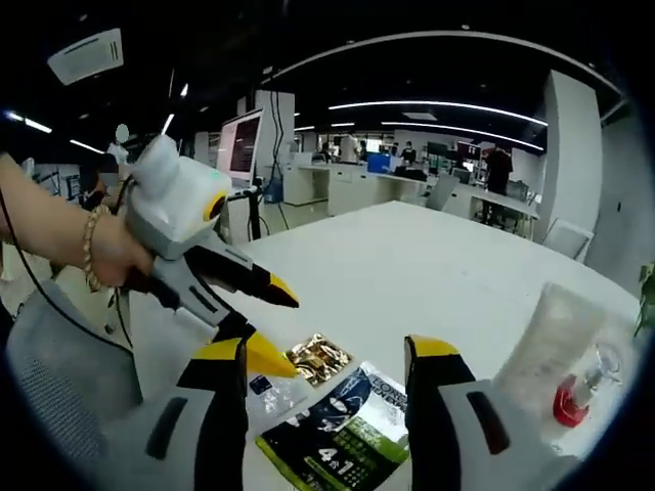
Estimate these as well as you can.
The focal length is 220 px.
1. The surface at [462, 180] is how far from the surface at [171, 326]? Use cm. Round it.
440 cm
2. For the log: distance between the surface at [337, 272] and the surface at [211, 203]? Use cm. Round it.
33 cm
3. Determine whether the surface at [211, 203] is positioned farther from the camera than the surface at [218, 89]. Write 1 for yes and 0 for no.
0
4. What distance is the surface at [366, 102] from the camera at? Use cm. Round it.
429 cm
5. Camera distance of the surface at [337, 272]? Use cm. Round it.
44 cm
